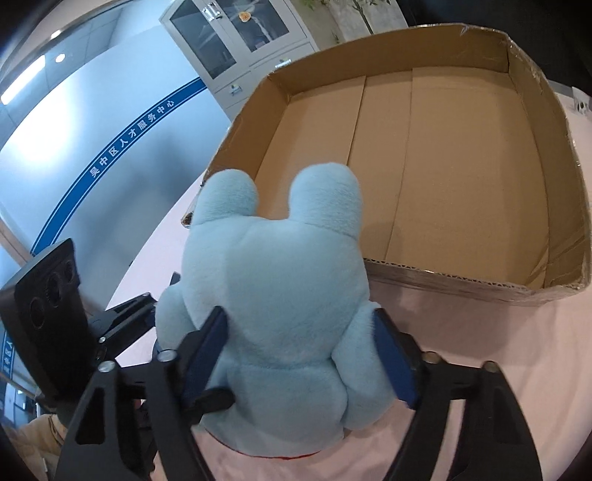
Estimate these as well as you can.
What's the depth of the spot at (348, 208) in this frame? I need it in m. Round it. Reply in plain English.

From the lens, the spot at (348, 208) is about 0.11 m away.

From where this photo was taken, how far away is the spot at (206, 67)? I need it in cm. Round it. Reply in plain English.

Relative to the camera, the spot at (206, 67) sits at a depth of 106 cm.

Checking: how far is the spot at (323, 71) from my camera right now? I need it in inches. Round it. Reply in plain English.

The spot at (323, 71) is at a depth of 12 in.

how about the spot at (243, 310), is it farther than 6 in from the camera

no

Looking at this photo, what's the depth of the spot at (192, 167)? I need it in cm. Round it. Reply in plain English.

Looking through the camera, the spot at (192, 167) is about 158 cm away.

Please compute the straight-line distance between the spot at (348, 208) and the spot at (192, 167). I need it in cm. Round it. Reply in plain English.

The vector from the spot at (348, 208) to the spot at (192, 167) has a length of 180 cm.

